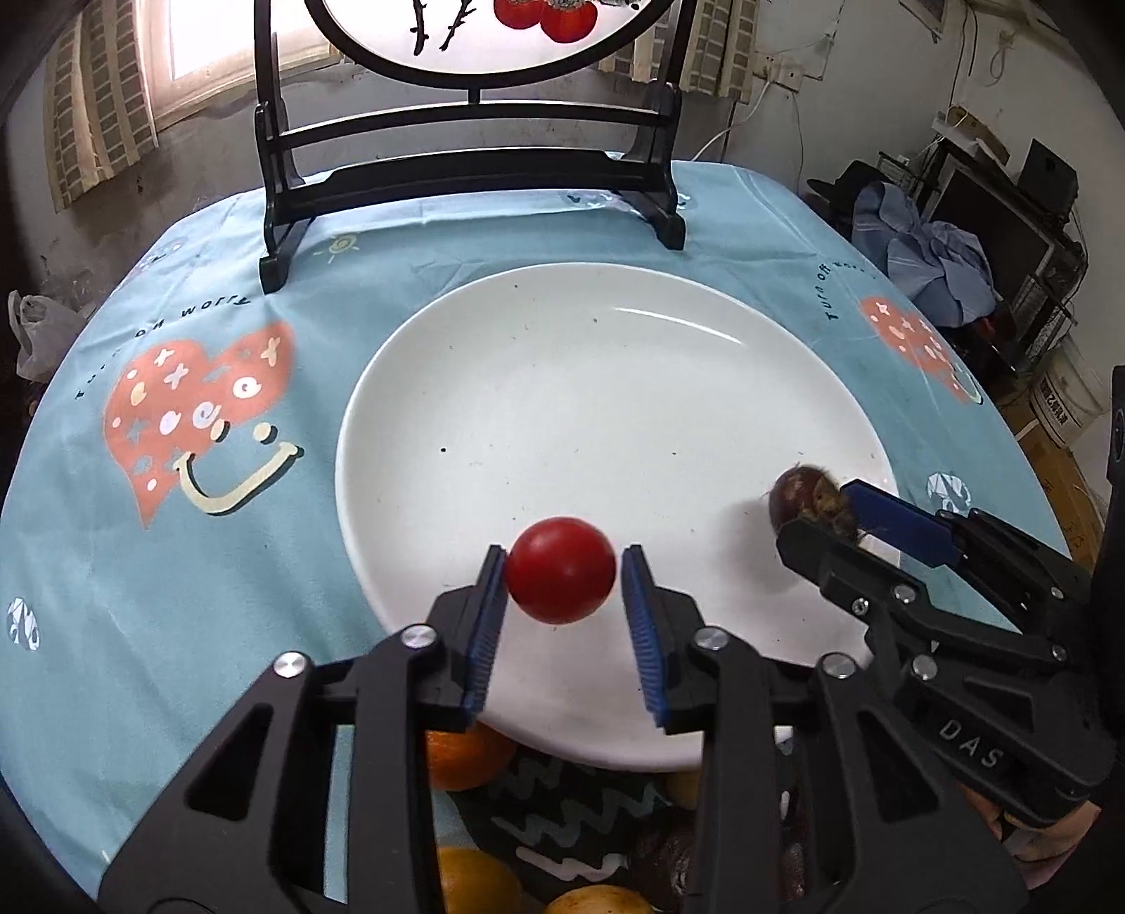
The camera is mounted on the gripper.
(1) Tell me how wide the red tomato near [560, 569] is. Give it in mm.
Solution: That'd be about 30 millimeters.
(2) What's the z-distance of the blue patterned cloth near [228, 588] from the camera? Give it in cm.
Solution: I'd estimate 13.7 centimeters.
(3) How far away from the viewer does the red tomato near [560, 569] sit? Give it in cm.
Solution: Maybe 10.9 centimeters.
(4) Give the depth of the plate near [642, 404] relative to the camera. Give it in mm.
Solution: Estimated at 220 millimeters.
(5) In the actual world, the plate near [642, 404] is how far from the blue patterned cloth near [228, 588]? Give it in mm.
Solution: ~218 millimeters
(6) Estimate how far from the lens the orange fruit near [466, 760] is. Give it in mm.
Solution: About 100 millimeters from the camera.
